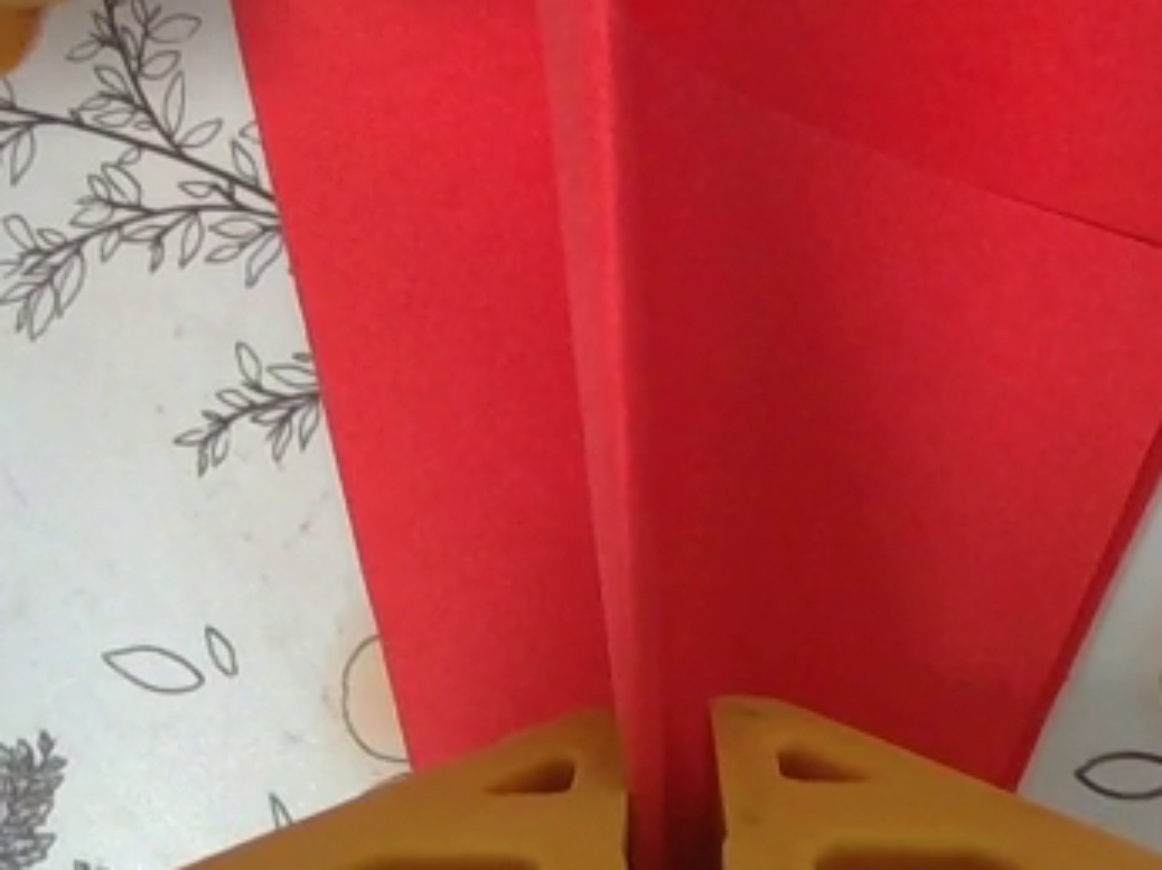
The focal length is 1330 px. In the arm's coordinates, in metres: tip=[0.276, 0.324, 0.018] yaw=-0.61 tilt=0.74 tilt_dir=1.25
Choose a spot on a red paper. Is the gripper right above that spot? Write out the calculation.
Red paper: pixel (794, 75)
Spot straight below the gripper: (691, 765)
Gap right in the image: about 0.010 m
Gap up in the image: about 0.052 m
Image right, in the arm's axes = (cos(yaw), sin(yaw)) = (cos(-0.61), sin(-0.61)) = (0.820, -0.573)
Image up, in the arm's axes = (-sin(yaw), cos(yaw)) = (0.573, 0.820)
Move = gap right * image right + gap up * image up = 0.010 * (0.820, -0.573) + 0.052 * (0.573, 0.820) = (0.038, 0.037) m
Target = tip + move = (0.276, 0.324) + (0.038, 0.037) = (0.314, 0.361) m
Distance to move = sqrt(0.038^2 + 0.037^2) = 0.053 m
Lined up (within 0.02 m)? 0.053 >= 0.02, so no
